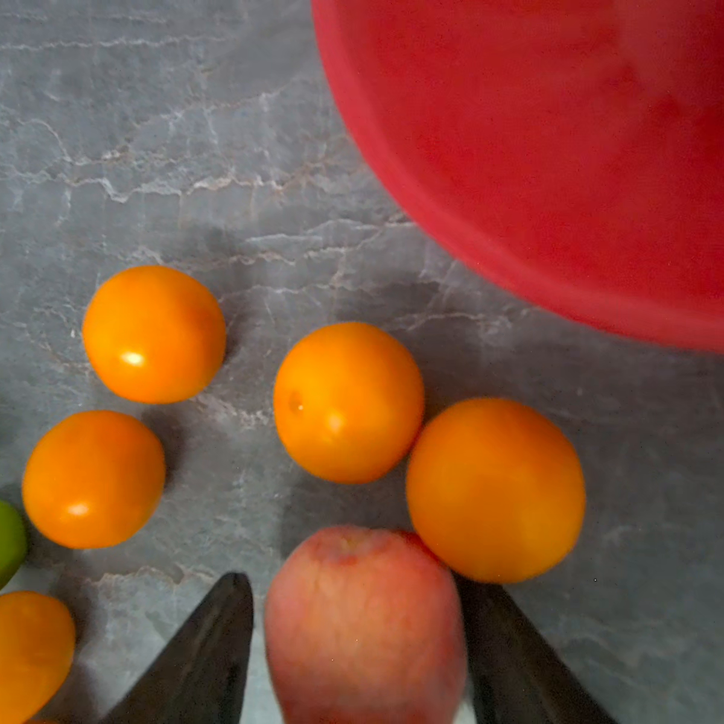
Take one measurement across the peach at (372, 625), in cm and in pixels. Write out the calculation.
Physical size ~ 3.8 cm
Edges: (264, 625), (462, 625)
Apparent size = 462 - 264 = 198 px
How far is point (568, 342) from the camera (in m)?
0.093
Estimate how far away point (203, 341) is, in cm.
9.7
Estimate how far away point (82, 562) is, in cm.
12.9
